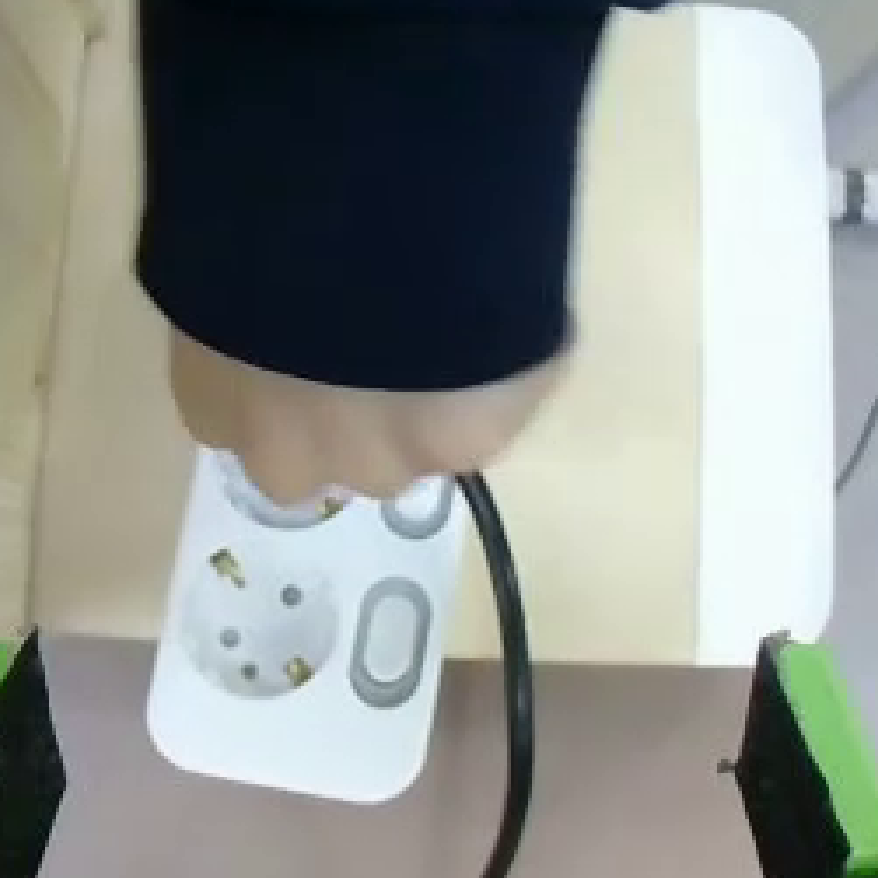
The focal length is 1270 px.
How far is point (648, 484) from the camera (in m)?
0.348
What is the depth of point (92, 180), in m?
0.361
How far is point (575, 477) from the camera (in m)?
0.348
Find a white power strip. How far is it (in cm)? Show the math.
Pixel: (309, 617)
Edges: (168, 602), (441, 648)
Apparent span = sqrt((441 - 168)^2 + (648 - 602)^2) = 277 px
Actual span: about 6.7 cm
Depth = focal length * actual span / apparent span = 1270 * 6.7 / 277 = 30.7 cm
